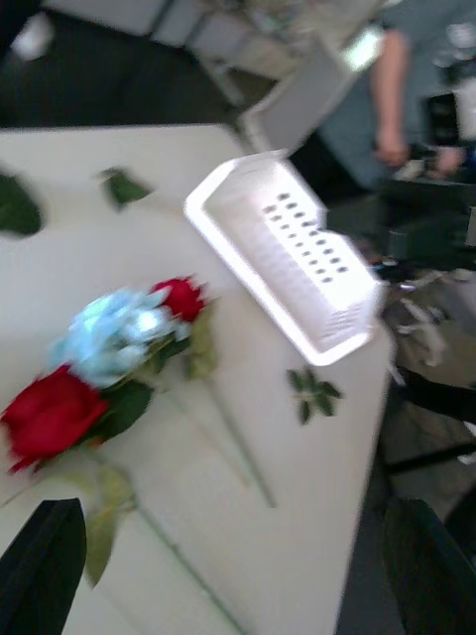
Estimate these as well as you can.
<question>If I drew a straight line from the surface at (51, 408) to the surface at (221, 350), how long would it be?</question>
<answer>28.8cm</answer>
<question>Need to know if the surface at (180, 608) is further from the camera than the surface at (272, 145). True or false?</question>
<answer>false</answer>
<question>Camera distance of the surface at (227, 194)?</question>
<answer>73.0cm</answer>
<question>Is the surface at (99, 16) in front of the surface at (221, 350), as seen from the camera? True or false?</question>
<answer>false</answer>
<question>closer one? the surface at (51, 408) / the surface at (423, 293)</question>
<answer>the surface at (51, 408)</answer>
